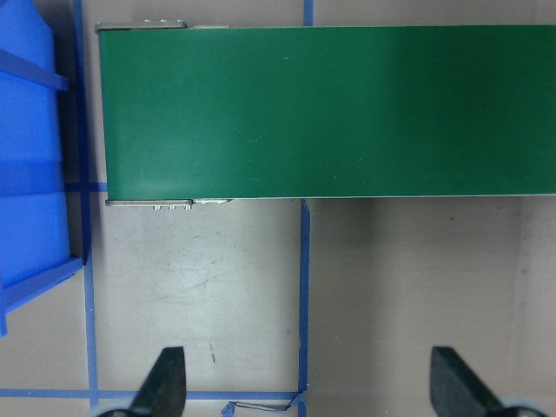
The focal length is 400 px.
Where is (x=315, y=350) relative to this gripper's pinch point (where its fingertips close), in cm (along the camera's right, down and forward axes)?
(2.8, 10.3, 29.9)

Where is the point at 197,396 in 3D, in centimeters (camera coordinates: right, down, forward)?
(-9.5, 21.5, 46.5)

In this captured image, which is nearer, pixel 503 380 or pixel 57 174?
pixel 57 174

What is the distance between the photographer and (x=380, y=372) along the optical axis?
0.463 metres

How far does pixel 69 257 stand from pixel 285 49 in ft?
1.029

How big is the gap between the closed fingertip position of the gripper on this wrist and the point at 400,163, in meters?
0.250

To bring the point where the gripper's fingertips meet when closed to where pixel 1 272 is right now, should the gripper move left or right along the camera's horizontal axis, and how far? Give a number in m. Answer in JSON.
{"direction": "left", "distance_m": 0.237}

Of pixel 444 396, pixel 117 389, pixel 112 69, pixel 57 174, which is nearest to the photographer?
pixel 444 396

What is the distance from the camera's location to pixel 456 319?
45.6 centimetres

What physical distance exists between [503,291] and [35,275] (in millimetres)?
484

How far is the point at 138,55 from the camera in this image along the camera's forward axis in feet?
1.168

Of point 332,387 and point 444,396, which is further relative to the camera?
point 332,387

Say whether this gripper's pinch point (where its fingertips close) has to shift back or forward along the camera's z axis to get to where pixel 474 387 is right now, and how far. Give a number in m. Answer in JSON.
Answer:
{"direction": "back", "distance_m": 0.044}

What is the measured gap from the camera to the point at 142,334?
457 millimetres

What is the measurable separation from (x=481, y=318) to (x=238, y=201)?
30.5cm

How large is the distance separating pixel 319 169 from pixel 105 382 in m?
0.347

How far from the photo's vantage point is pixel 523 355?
46.1 cm

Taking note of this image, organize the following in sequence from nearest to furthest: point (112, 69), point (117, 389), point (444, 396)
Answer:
1. point (444, 396)
2. point (112, 69)
3. point (117, 389)

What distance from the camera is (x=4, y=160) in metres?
0.334

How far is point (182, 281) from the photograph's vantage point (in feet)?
1.477

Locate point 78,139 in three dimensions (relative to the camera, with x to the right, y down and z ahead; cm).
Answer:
(-21.6, -7.6, 43.2)

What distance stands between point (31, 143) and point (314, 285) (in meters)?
0.316

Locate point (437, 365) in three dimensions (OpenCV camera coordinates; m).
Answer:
(0.054, 0.054, 0.139)

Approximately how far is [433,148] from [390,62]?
8.7 cm

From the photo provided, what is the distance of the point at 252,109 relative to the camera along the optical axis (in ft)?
1.192

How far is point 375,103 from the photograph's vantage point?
0.364 metres

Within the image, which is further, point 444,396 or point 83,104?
point 83,104
